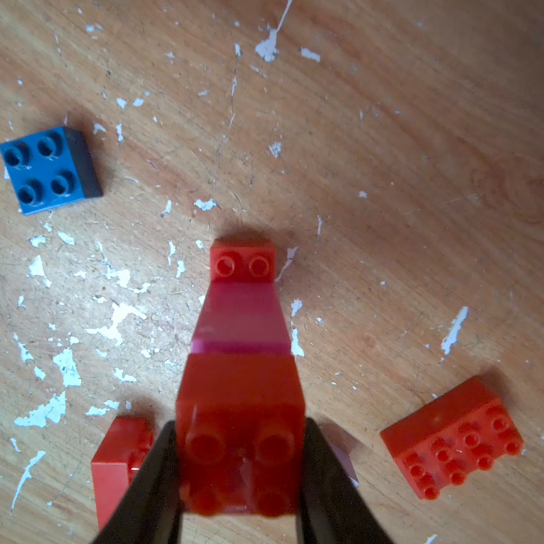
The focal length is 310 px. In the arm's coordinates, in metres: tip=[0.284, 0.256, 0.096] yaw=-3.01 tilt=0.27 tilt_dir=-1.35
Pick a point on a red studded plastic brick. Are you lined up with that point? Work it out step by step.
Red studded plastic brick: at (240, 410)
Spot straight below the gripper: (242, 437)
Error right in the image ≈ 0.000 m
Error up in the image ≈ 0.025 m
Image right, in the arm's axes = (cos(yaw), sin(yaw)) = (cos(-3.01), sin(-3.01)) = (-0.991, -0.131)
Image up, in the arm's axes = (-sin(yaw), cos(yaw)) = (0.131, -0.991)
Move = error right × image right + error up × image up = 0.000 × (-0.991, -0.131) + 0.025 × (0.131, -0.991) = (0.003, -0.025) m
Goal = tip + move = (0.284, 0.256) + (0.003, -0.025) = (0.287, 0.231) m
Length of the move = √(0.003² + (-0.025)²) = 0.025 m
Lined up (within 0.02 m)? 0.025 ≥ 0.02, so no
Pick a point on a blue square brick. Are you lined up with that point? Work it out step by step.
Blue square brick: at (48, 168)
Spot straight below the gripper: (242, 437)
Error right in the image ≈ -0.092 m
Error up in the image ≈ 0.078 m
Image right, in the arm's axes = (cos(yaw), sin(yaw)) = (cos(-3.01), sin(-3.01)) = (-0.991, -0.131)
Image up, in the arm's axes = (-sin(yaw), cos(yaw)) = (0.131, -0.991)
Move = error right × image right + error up × image up = -0.092 × (-0.991, -0.131) + 0.078 × (0.131, -0.991) = (0.101, -0.065) m
Goal = tip + move = (0.284, 0.256) + (0.101, -0.065) = (0.385, 0.191) m
Length of the move = √(0.101² + (-0.065)²) = 0.120 m
Lined up (within 0.02 m)? 0.120 ≥ 0.02, so no
